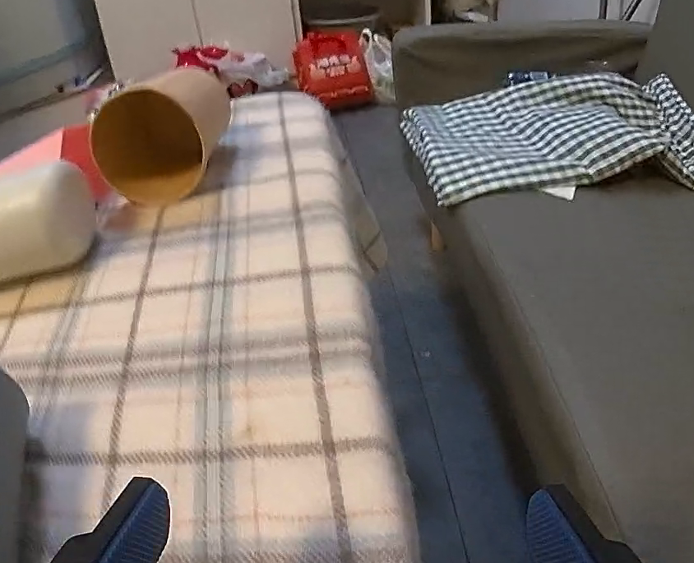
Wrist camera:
Input: What's the as-the-crow-flies distance from the surface at (508, 130) to the surface at (173, 433)?
A. 8 centimetres
B. 75 centimetres
C. 35 centimetres
D. 17 centimetres
Output: B.
Input: In this picture, how far from the camera is the surface at (591, 126)?
A. 111 centimetres
B. 173 centimetres
C. 45 centimetres
D. 71 centimetres
Output: D.
Input: Camera-to-surface at (153, 289) range?
A. 27 centimetres
B. 57 centimetres
Output: A.
Input: Out of the surface at (52, 19) and the surface at (173, 433), which one is the farther away?
A. the surface at (52, 19)
B. the surface at (173, 433)
Output: A.
Input: The surface at (389, 177) and the surface at (466, 6): how much farther off is the second one?
A. 54 centimetres
B. 39 centimetres
Output: A.
Input: What's the camera depth reading for the surface at (508, 130)?
A. 79 centimetres
B. 121 centimetres
Output: A.
Input: Estimate, in the real 3D scene, the distance from the surface at (389, 177) to the surface at (466, 6).
A. 73 centimetres
B. 111 centimetres
C. 262 centimetres
D. 171 centimetres
Output: B.
